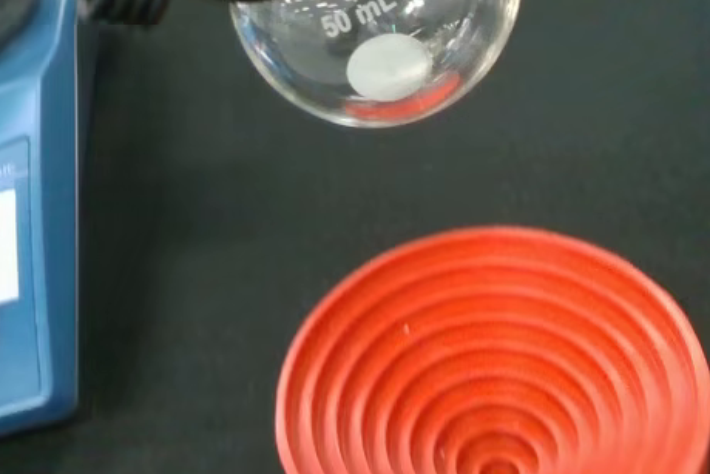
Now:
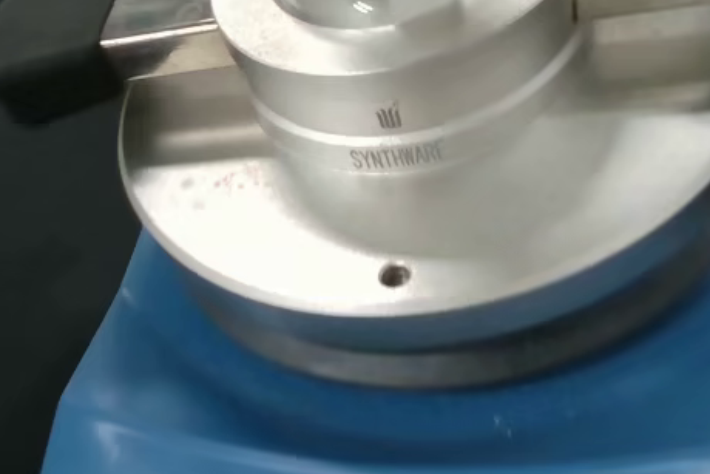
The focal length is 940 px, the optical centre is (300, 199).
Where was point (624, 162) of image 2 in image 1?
out of view
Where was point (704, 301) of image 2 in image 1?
[4, 58]
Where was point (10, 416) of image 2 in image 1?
out of view
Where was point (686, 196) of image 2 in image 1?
out of view
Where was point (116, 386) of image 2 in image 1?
out of view
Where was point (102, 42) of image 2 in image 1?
out of view
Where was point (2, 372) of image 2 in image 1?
out of view
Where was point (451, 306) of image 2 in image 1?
out of view
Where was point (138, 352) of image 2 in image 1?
out of view
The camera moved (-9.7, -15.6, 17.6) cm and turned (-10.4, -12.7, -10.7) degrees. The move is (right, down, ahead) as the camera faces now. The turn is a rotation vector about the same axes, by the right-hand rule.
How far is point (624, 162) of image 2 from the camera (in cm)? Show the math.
In image 1: out of view, so can't triangulate
Estimated depth ~ 17.8 cm
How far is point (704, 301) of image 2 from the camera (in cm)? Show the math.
In image 1: (4, 58)
Lens distortion: small
Without the rotation = (4, 58) rotated by (10.4, 12.7, 10.7) degrees = (259, -148)
Parallax in y = -148 - 301 = -449 px
Pixels from centre = -148 - 199 = -347 px
Depth = (focal length * move down - pixels from centre * move ahead) / parallax = (940 * (-15.6) - (-347) * 17.6) / (-449) = (-14664 - (-6107.2)) / (-449) = -8556.8 / (-449) = 19.1 cm
